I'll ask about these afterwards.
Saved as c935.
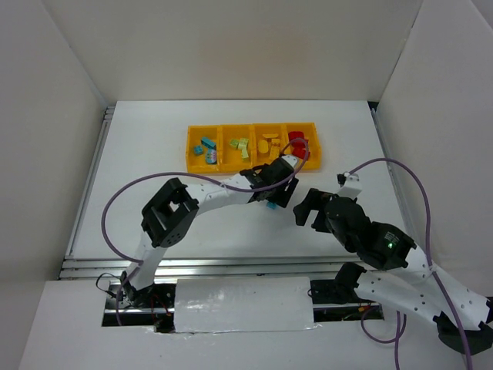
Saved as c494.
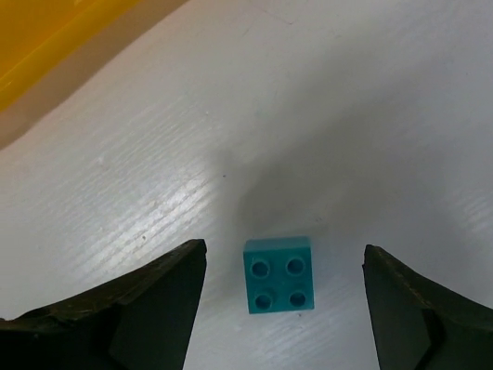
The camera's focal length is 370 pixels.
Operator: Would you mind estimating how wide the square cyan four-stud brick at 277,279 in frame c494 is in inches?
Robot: Something like 1.2 inches.
